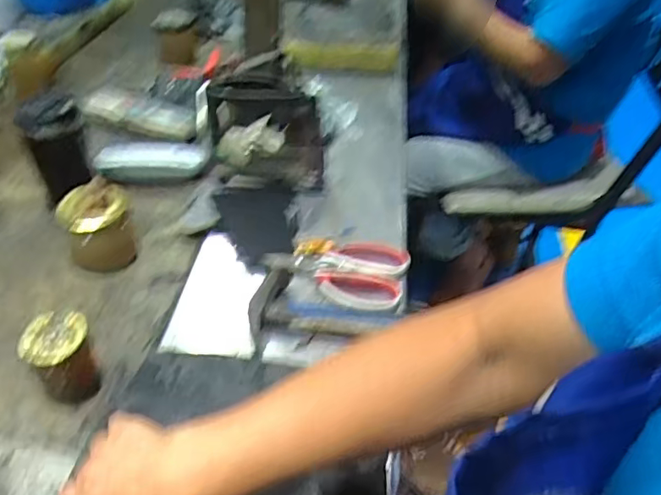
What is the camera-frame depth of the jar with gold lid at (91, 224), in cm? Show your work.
Edges: (83, 185), (117, 271)
Real span across the line of sight ≈ 11.6 cm
Span in pixels = √((117 - 83)² + (271 - 185)²) = 92 px
Focal length ≈ 560 px
Distance from the camera = focal length × real span / span in pixels = 560 × 11.6 / 92 = 70.6 cm
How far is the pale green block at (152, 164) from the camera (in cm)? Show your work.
Edges: (92, 162), (209, 162)
Real span across the line of sight ≈ 17.9 cm
Span in pixels = 209 - 92 = 117 px
Distance from the camera = focal length × real span / span in pixels = 560 × 17.9 / 117 = 85.7 cm
